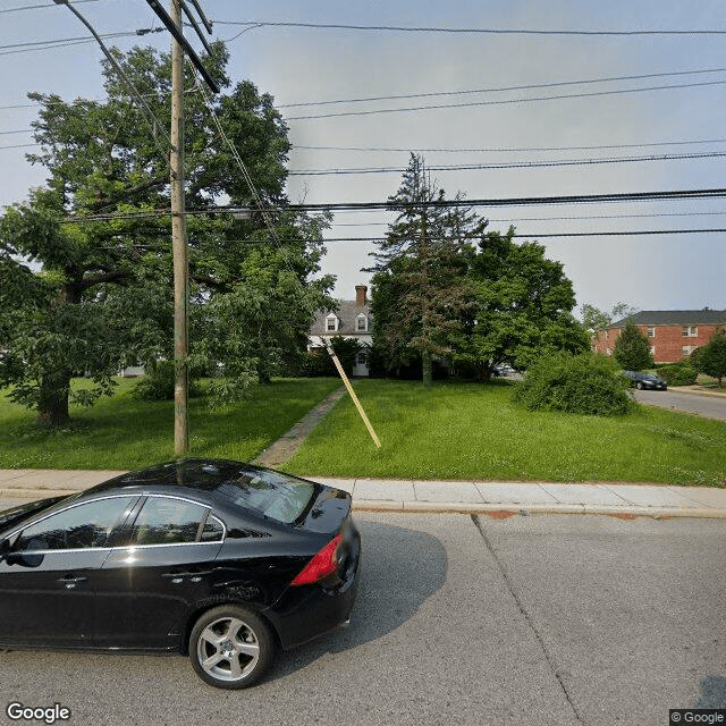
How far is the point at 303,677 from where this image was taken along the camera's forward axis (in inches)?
116

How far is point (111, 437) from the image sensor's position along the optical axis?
35.5 ft

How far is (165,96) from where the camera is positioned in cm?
1559

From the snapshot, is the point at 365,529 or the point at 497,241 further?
the point at 497,241

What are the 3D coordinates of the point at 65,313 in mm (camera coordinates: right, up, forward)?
(-7164, 1187, 9547)

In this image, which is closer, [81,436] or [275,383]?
[81,436]

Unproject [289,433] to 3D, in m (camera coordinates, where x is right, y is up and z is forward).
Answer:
(-2.15, -2.08, 11.64)

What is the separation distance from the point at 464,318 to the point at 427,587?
24.7 m

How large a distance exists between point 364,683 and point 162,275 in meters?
12.4

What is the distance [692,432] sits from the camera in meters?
11.1

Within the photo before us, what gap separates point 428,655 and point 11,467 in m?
9.92

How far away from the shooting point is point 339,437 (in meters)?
10.5

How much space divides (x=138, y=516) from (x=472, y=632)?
9.67ft

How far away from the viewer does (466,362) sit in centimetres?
3094

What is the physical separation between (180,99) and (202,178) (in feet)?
27.1

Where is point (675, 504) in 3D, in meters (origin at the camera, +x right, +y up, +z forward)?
(5.07, -2.29, 6.44)

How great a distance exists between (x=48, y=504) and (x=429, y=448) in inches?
282

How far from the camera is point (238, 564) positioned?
2.87m

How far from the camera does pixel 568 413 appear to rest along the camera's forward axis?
14.4 m

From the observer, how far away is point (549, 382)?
15305mm

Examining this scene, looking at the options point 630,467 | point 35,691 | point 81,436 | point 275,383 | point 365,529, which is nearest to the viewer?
point 35,691

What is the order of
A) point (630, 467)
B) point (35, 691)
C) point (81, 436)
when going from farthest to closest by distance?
point (81, 436) > point (630, 467) > point (35, 691)

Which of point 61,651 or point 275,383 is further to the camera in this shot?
point 275,383
